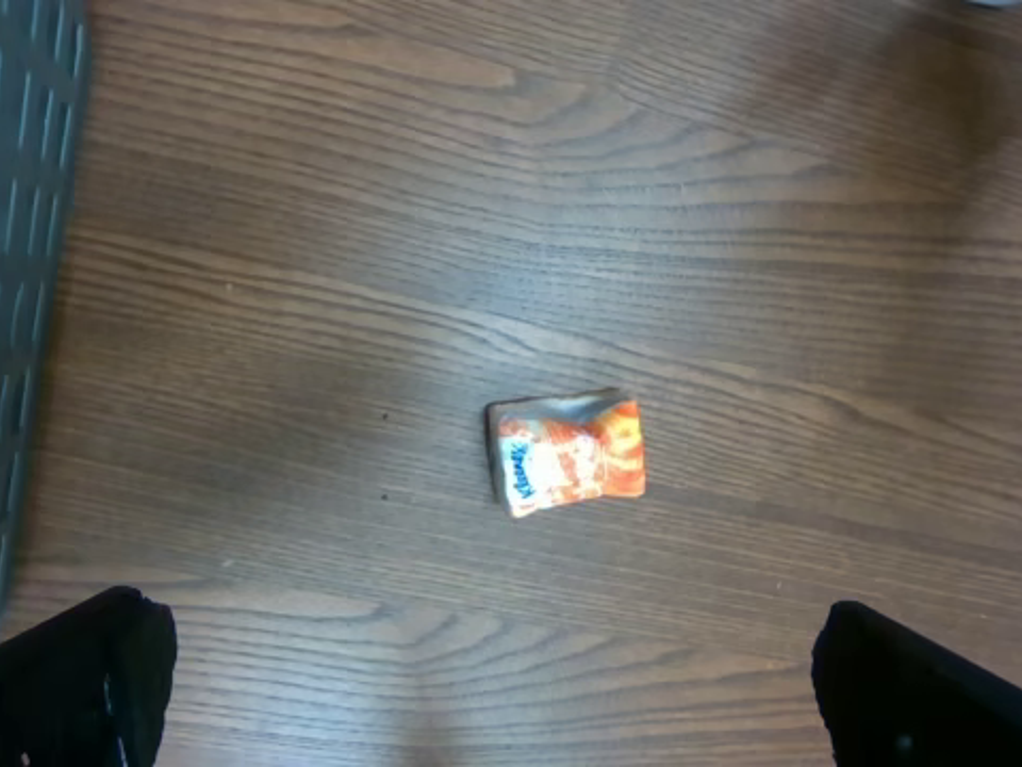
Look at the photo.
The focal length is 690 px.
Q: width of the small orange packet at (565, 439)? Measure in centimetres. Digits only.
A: 7.6
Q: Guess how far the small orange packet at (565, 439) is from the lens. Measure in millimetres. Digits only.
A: 341
